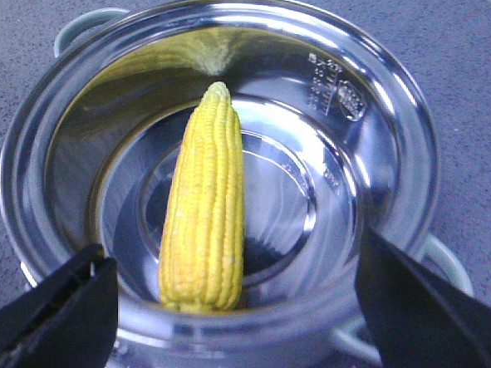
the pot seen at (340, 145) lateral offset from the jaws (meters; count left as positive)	-0.08
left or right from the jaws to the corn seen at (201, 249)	left
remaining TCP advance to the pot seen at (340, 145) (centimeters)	18
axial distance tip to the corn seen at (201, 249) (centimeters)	8
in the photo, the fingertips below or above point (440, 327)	above
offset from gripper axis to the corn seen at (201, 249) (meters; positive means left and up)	0.02, -0.05
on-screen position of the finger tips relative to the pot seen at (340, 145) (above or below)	below
